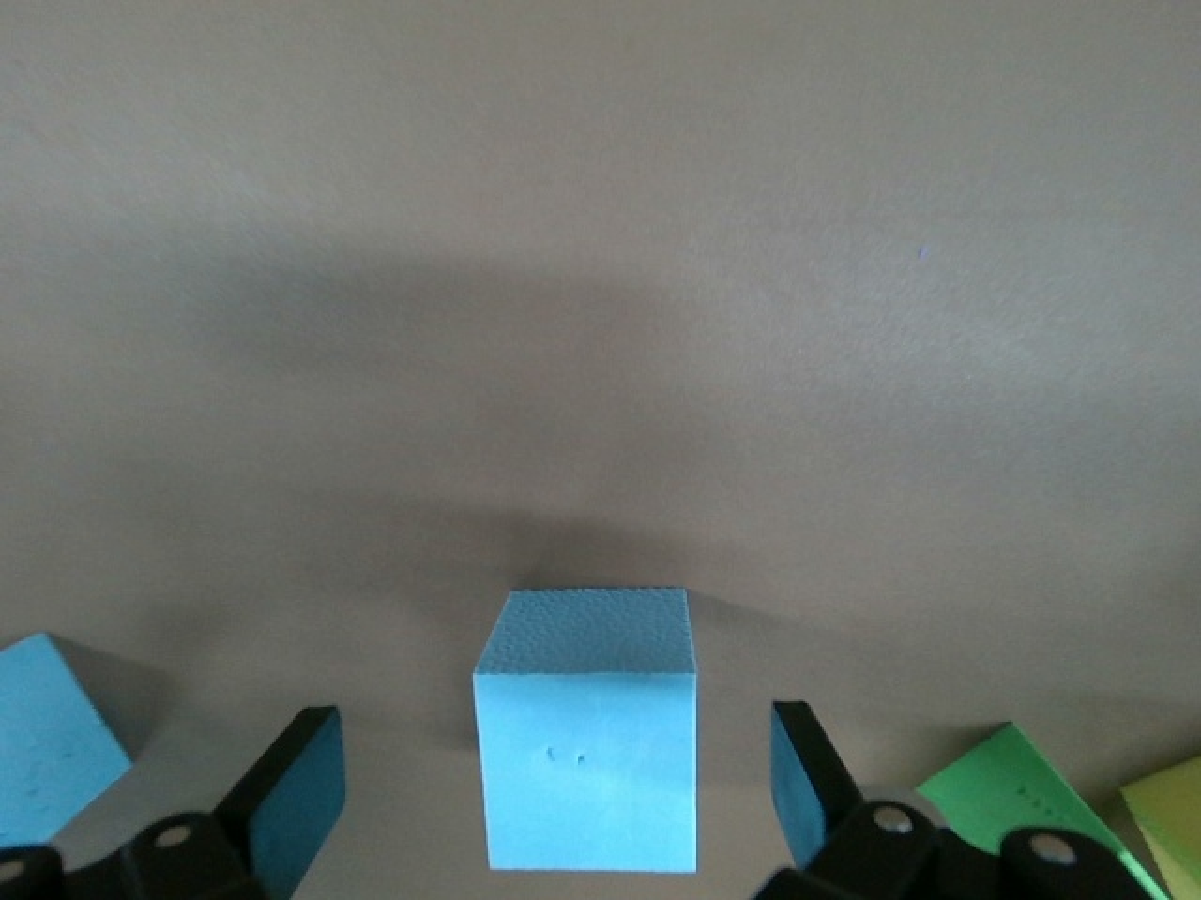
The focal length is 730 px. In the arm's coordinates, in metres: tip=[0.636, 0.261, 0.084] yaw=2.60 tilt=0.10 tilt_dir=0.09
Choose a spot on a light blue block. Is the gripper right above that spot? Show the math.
Light blue block: at (586, 674)
Going straight down, the gripper lands at: (580, 625)
Gap right in the image ≈ 0.003 m
Gap up in the image ≈ -0.005 m
Image right, in the arm's axes = (cos(yaw), sin(yaw)) = (cos(2.60), sin(2.60)) = (-0.857, 0.516)
Image up, in the arm's axes = (-sin(yaw), cos(yaw)) = (-0.516, -0.857)
Move = gap right × image right + gap up × image up = 0.003 × (-0.857, 0.516) + (-0.005) × (-0.516, -0.857) = (0.000, 0.006) m
New position = tip + move = (0.636, 0.261) + (0.000, 0.006) = (0.636, 0.267) m
Distance to move = √(0.000² + 0.006²) = 0.006 m
Lined up (within 0.02 m)? 0.006 < 0.02, so yes
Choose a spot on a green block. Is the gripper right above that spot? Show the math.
Green block: at (1003, 786)
Going straight down, the gripper lands at: (580, 625)
Gap right in the image ≈ 0.135 m
Gap up in the image ≈ -0.061 m
Image right, in the arm's axes = (cos(yaw), sin(yaw)) = (cos(2.60), sin(2.60)) = (-0.857, 0.516)
Image up, in the arm's axes = (-sin(yaw), cos(yaw)) = (-0.516, -0.857)
Move = gap right × image right + gap up × image up = 0.135 × (-0.857, 0.516) + (-0.061) × (-0.516, -0.857) = (-0.084, 0.122) m
New position = tip + move = (0.636, 0.261) + (-0.084, 0.122) = (0.552, 0.383) m
Distance to move = √((-0.084)² + 0.122²) = 0.148 m
Lined up (within 0.02 m)? 0.148 ≥ 0.02, so no
